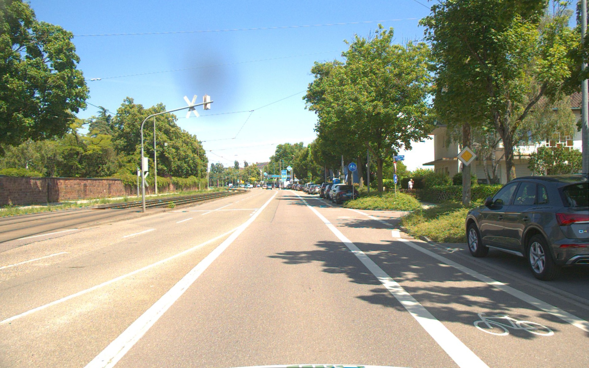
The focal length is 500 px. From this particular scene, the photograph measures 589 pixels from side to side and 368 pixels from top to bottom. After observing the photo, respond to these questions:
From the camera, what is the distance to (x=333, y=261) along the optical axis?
10.0m

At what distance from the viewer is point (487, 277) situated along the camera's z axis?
28.0 feet

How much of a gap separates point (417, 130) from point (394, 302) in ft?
102

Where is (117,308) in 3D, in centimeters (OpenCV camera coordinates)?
(-231, 154, 629)

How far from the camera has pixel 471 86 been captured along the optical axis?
1893cm

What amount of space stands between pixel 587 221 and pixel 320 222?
13559 millimetres

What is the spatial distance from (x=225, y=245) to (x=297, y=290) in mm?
5559

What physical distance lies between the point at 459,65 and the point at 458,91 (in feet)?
3.00

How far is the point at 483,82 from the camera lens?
1653cm

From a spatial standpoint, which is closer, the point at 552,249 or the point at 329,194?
the point at 552,249

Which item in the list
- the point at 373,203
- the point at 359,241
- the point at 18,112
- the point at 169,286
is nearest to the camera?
the point at 169,286

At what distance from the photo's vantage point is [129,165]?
69.8m

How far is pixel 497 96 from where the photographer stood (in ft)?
54.2

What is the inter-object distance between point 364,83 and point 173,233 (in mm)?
19937

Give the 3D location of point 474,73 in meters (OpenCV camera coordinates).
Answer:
(5.74, -3.36, 16.20)

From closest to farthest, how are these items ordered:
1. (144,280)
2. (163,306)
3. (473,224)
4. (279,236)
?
(163,306) → (144,280) → (473,224) → (279,236)

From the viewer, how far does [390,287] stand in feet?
24.7

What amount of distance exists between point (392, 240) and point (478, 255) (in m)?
3.59

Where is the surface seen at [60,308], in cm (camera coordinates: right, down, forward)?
(-303, 155, 629)

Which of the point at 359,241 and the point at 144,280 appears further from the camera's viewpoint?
the point at 359,241

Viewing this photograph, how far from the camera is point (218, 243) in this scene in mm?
12874

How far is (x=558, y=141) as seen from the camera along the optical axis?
37.8 m
